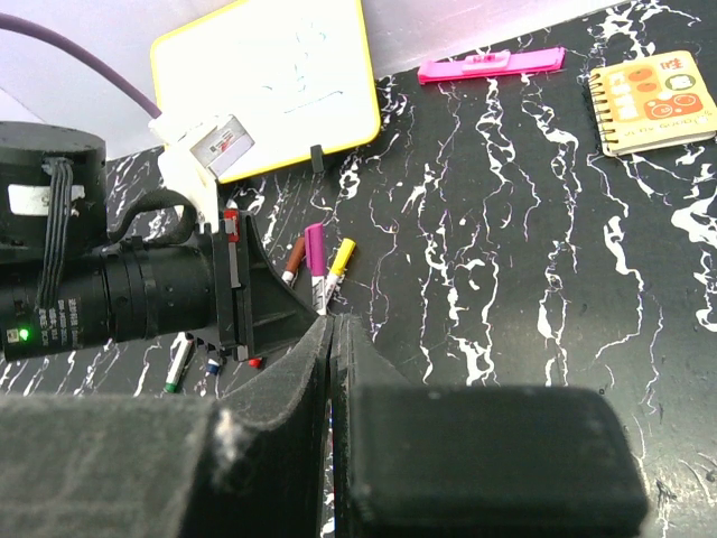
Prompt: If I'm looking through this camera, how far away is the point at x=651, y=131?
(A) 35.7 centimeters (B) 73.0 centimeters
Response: A

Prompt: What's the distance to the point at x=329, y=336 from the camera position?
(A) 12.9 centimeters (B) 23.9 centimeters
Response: A

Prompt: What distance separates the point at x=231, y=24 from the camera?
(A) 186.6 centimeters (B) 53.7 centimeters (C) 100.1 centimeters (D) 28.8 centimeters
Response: B

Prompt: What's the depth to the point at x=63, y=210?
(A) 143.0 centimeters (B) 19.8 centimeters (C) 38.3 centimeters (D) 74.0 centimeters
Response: B

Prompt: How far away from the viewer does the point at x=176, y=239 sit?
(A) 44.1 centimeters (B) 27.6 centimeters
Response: B

